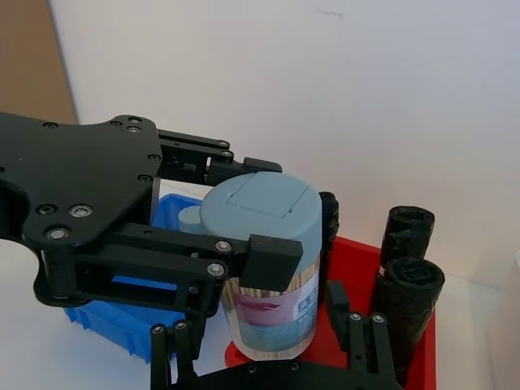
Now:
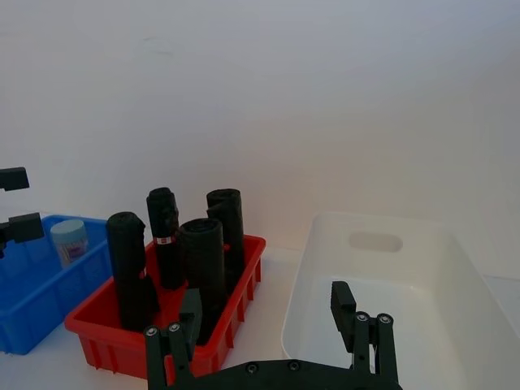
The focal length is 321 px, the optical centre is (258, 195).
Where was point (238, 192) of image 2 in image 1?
[430, 214]
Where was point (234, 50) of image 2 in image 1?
[435, 17]
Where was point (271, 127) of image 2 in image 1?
[460, 126]
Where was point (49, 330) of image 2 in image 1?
hidden
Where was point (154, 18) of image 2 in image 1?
out of view
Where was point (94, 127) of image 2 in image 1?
[221, 98]
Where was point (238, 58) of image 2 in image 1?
[438, 29]
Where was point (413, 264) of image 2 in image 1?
out of view
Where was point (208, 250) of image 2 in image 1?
[423, 308]
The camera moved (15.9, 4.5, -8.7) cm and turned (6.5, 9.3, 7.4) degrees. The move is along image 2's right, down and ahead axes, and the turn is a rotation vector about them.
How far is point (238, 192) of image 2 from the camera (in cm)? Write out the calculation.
Match in image 1: (430, 214)
Lens distortion: small
Corrected for the turn = (430, 214) rotated by (-6.5, -9.3, -7.4) degrees = (372, 230)
Parallax in x = 372 - 238 = 134 px
Pixels from centre = 372 - 258 = 114 px
Depth = (focal length * move right - pixels from centre * move ahead) / parallax = (321 * 15.9 - 114 * (-8.7)) / 134 = (5103.9 - (-991.8)) / 134 = 6095.7 / 134 = 45.5 cm
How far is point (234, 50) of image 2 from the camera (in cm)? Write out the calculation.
Match in image 1: (435, 17)
Lens distortion: small
Corrected for the turn = (435, 17) rotated by (-6.5, -9.3, -7.4) degrees = (346, 56)
Parallax in x = 346 - 234 = 112 px
Pixels from centre = 346 - 258 = 88 px
Depth = (focal length * move right - pixels from centre * move ahead) / parallax = (321 * 15.9 - 88 * (-8.7)) / 112 = (5103.9 - (-765.6)) / 112 = 5869.5 / 112 = 52.4 cm
